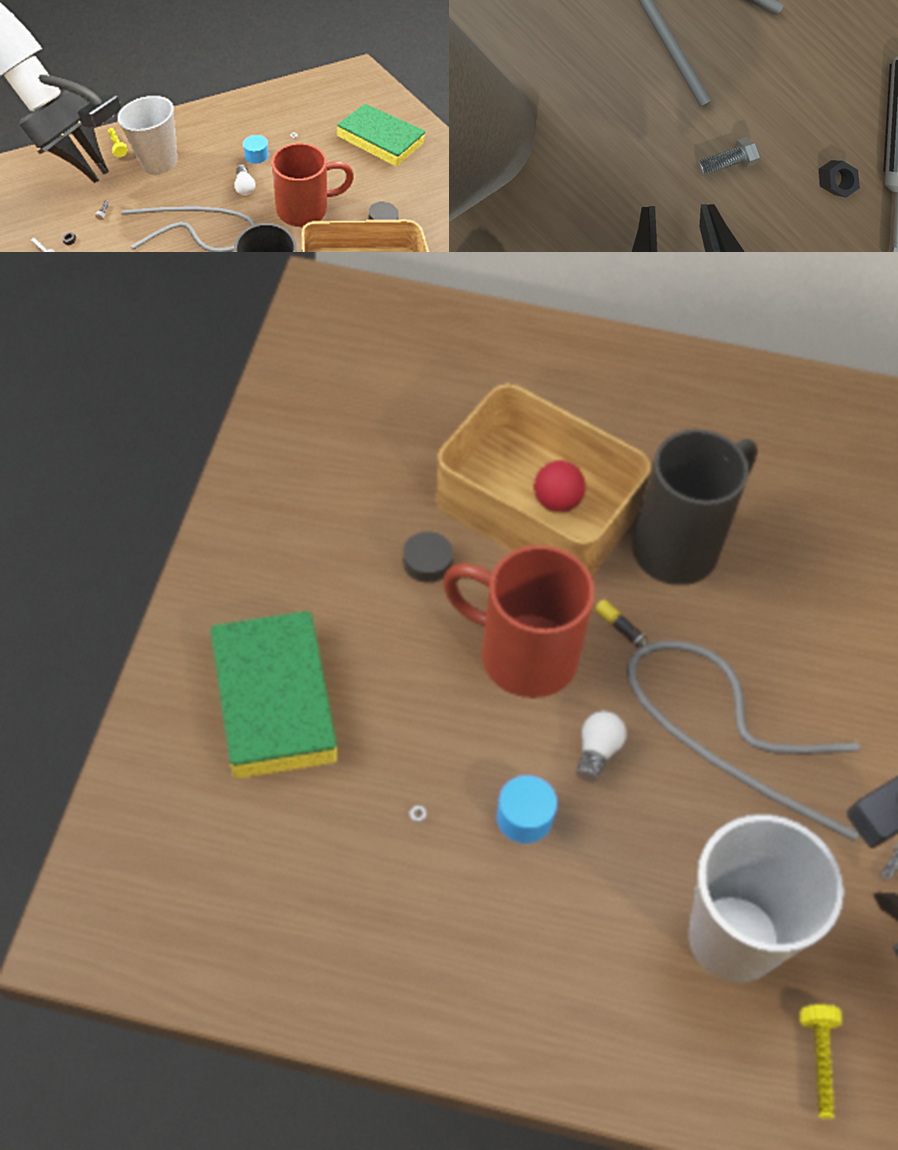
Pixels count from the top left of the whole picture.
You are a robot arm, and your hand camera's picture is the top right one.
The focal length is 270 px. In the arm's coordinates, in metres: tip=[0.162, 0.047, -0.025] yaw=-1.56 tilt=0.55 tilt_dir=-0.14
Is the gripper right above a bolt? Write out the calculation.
Bolt: at (731, 157)
Where the gripper would land: (662, 197)
Offset right in the image ≈ 0.033 m
Offset up in the image ≈ 0.019 m
Image right, in the arm's axes = (cos(yaw), sin(yaw)) = (cos(-1.56), sin(-1.56)) = (0.011, -1.000)
Image up, in the arm's axes = (-sin(yaw), cos(yaw)) = (1.000, 0.011)
Move = offset right × image right + offset up × image up = 0.033 × (0.011, -1.000) + 0.019 × (1.000, 0.011) = (0.019, -0.033) m
Target = tip + move = (0.162, 0.047) + (0.019, -0.033) = (0.181, 0.014) m
Distance to move = √(0.019² + (-0.033)²) = 0.038 m
Lined up (within 0.02 m)? 0.038 ≥ 0.02, so no
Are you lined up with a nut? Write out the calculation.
Nut: at (846, 181)
Where the gripper would land: (662, 197)
Offset right in the image ≈ 0.098 m
Offset up in the image ≈ 0.003 m
Image right, in the arm's axes = (cos(yaw), sin(yaw)) = (cos(-1.56), sin(-1.56)) = (0.011, -1.000)
Image up, in the arm's axes = (-sin(yaw), cos(yaw)) = (1.000, 0.011)
Move = offset right × image right + offset up × image up = 0.098 × (0.011, -1.000) + 0.003 × (1.000, 0.011) = (0.004, -0.098) m
Target = tip + move = (0.162, 0.047) + (0.004, -0.098) = (0.166, -0.051) m
Distance to move = √(0.004² + (-0.098)²) = 0.098 m
Lined up (within 0.02 m)? 0.098 ≥ 0.02, so no
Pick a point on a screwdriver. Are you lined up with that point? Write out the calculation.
Screwdriver: at (897, 156)
Where the gripper would land: (662, 197)
Offset right in the image ≈ 0.123 m
Offset up in the image ≈ 0.016 m
Image right, in the arm's axes = (cos(yaw), sin(yaw)) = (cos(-1.56), sin(-1.56)) = (0.011, -1.000)
Image up, in the arm's axes = (-sin(yaw), cos(yaw)) = (1.000, 0.011)
Move = offset right × image right + offset up × image up = 0.123 × (0.011, -1.000) + 0.016 × (1.000, 0.011) = (0.017, -0.123) m
Target = tip + move = (0.162, 0.047) + (0.017, -0.123) = (0.179, -0.076) m
Distance to move = √(0.017² + (-0.123)²) = 0.124 m
Lined up (within 0.02 m)? 0.124 ≥ 0.02, so no
